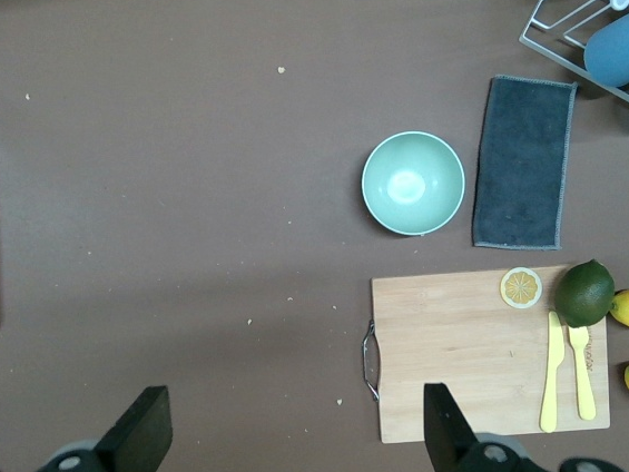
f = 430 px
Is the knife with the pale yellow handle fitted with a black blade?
No, its blade is also pale yellow.

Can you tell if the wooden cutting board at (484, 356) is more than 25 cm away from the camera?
Yes

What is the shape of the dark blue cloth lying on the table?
It is rectangular.

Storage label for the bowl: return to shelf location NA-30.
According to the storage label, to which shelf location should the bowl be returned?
Shelf location NA-30.

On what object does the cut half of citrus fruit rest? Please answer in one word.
Board

